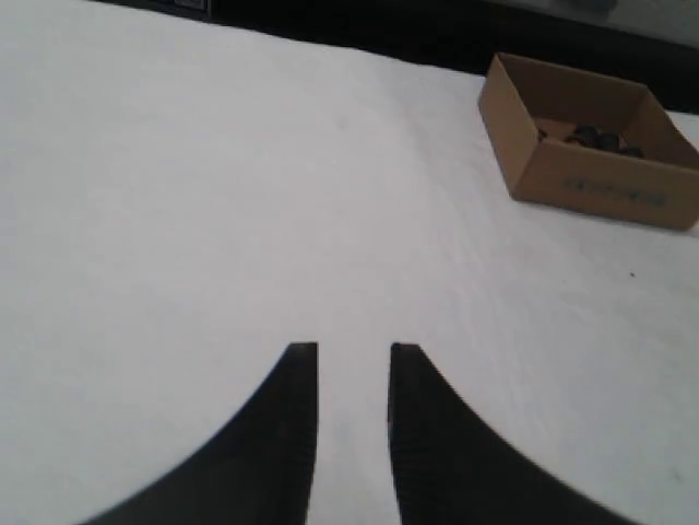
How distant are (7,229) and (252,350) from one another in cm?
14.9

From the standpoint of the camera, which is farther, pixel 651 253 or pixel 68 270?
pixel 651 253

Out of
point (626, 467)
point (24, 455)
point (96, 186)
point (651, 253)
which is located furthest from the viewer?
point (651, 253)

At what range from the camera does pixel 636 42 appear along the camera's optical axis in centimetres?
65.0

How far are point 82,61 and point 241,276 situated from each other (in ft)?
0.844

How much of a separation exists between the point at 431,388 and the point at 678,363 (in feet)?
1.019

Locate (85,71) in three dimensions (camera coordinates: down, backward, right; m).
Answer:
(-0.131, -0.425, -0.206)

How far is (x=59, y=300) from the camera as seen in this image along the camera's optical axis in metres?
0.267

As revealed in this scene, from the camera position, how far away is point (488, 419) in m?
0.273

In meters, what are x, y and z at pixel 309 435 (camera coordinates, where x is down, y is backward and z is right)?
(0.037, -0.102, -0.008)

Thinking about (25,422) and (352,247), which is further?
(352,247)

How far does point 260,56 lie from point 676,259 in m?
0.400

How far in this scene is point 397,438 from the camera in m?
0.106

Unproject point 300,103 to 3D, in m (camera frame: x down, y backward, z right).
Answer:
(-0.118, -0.470, -0.043)

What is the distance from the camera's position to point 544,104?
530 millimetres

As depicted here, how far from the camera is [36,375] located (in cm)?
23.6

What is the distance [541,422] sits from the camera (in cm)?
27.9

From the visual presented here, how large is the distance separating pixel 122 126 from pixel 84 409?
22.2 cm

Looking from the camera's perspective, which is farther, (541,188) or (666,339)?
(541,188)

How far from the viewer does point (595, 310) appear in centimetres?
35.7

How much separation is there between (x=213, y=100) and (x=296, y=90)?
0.081 meters

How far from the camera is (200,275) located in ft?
0.982

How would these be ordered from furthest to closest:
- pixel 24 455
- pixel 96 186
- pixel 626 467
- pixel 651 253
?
pixel 651 253, pixel 96 186, pixel 626 467, pixel 24 455
